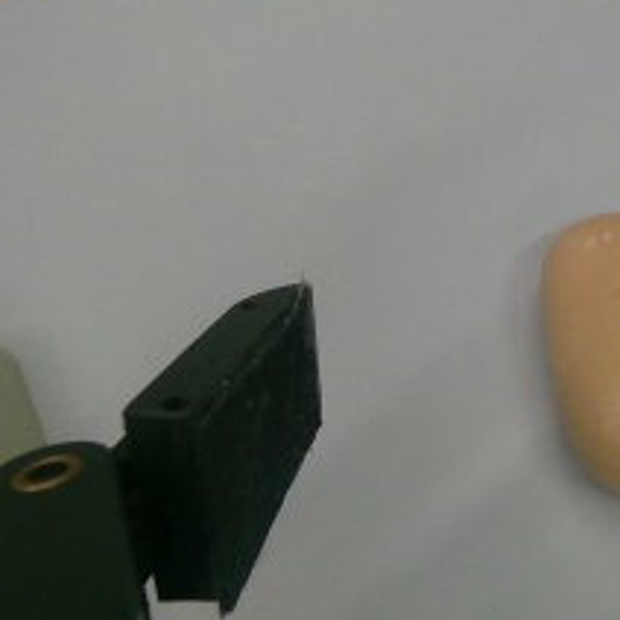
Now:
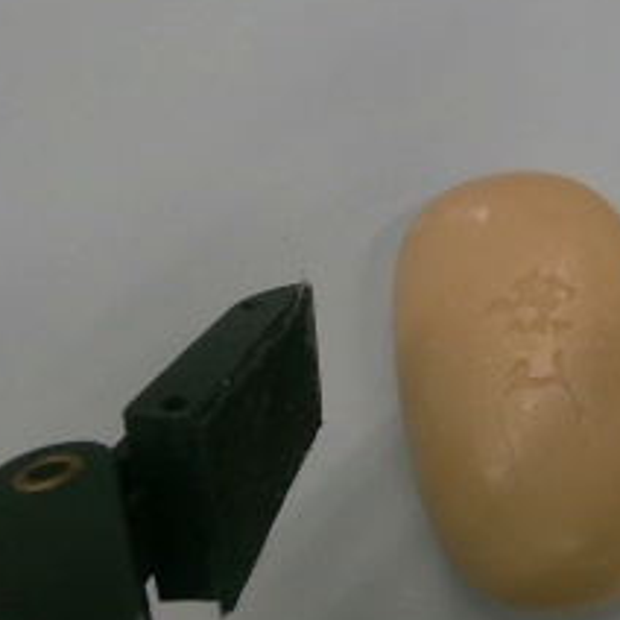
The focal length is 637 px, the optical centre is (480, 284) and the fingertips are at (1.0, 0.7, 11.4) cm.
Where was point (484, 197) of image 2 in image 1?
[605, 226]
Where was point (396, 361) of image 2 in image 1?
[543, 329]
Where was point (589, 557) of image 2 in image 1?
out of view
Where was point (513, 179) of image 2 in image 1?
out of view
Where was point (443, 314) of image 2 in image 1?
[580, 298]
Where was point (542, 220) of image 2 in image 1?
out of view
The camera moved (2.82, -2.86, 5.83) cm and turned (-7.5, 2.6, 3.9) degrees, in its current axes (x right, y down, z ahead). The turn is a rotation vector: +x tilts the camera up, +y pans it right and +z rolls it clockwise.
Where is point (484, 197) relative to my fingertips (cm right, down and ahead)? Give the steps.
Same point in image 1: (605, 226)
Lens distortion: small
Corrected for the turn = (605, 226) rotated by (7.5, -2.6, -3.9) degrees = (570, 134)
Disparity in x = 570 − 484 = 86 px
Pixels from centre = 570 − 480 = 90 px
Depth = (focal length × move right − pixels from centre × move ahead) / disparity = (637 × 2.82 − 90 × 5.83) / 86 = (1796.34 − 524.7) / 86 = 1271.64 / 86 = 14.8 cm
Right of the camera = (x − centre x) × depth / focal length = (484 − 480) × 14.8 / 637 = 0.1 cm
Down from the camera = (y − centre y) × depth / focal length = (197 − 284) × 14.8 / 637 = -2.0 cm
From the fingertips = (right, down, depth) − fingertips = (0.1, -2.0, 14.8) − (1.0, 0.7, 11.4) = (-0.9, -2.7, 3.4) cm
Is that point where the fingertips would close? no
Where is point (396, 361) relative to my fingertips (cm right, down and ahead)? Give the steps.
Same point in image 1: (543, 329)
Lens distortion: small
Corrected for the turn = (543, 329) rotated by (7.5, -2.6, -3.9) degrees = (514, 242)
Disparity in y = 242 − 361 = -119 px
Pixels from centre = 242 − 284 = -42 px
Depth = (focal length × move down − pixels from centre × move ahead) / disparity = (637 × (-2.86) − (-42) × 5.83) / (-119) = (-1821.82 − (-244.86)) / (-119) = -1576.96 / (-119) = 13.3 cm
Right of the camera = (x − centre x) × depth / focal length = (396 − 480) × 13.3 / 637 = -1.8 cm
Down from the camera = (y − centre y) × depth / focal length = (361 − 284) × 13.3 / 637 = 1.6 cm
From the fingertips = (right, down, depth) − fingertips = (-1.8, 1.6, 13.3) − (1.0, 0.7, 11.4) = (-2.8, 0.9, 1.9) cm
Is that point where the fingertips would close? no
